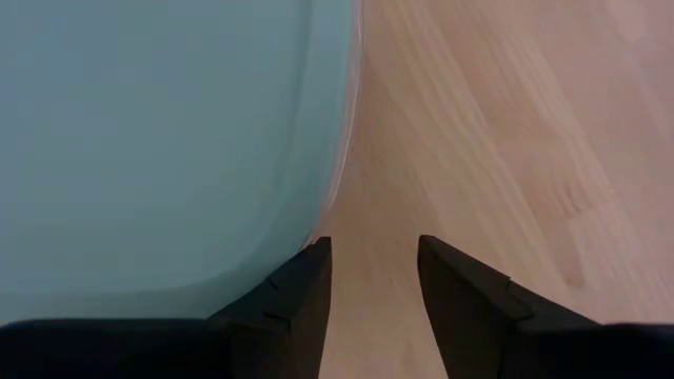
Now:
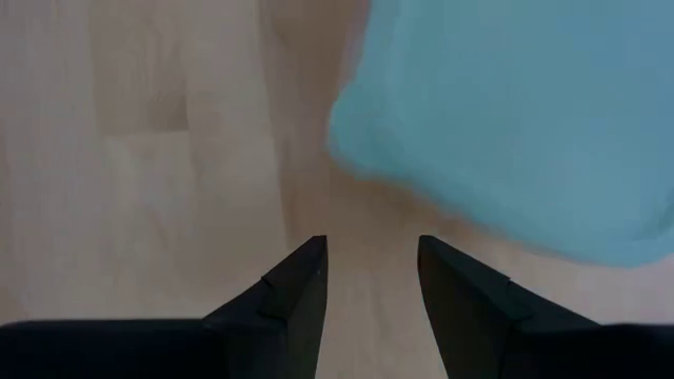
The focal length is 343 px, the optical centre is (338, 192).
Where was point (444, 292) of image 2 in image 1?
on the gripper
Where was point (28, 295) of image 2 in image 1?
out of view
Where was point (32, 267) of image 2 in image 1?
out of view
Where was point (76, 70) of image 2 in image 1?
out of view
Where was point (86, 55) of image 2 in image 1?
out of view
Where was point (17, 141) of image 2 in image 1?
out of view
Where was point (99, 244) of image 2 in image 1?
out of view
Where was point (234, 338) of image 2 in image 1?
on the gripper
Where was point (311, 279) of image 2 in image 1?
on the gripper
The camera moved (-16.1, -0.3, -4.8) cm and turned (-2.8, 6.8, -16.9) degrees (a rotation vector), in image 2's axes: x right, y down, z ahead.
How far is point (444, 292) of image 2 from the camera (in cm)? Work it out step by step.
Match in image 1: it moves with the camera, so can't triangulate
Estimated depth ≈ 8.3 cm
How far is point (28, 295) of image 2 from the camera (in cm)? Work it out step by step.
Match in image 1: out of view, so can't triangulate
Estimated depth ≈ 15.8 cm
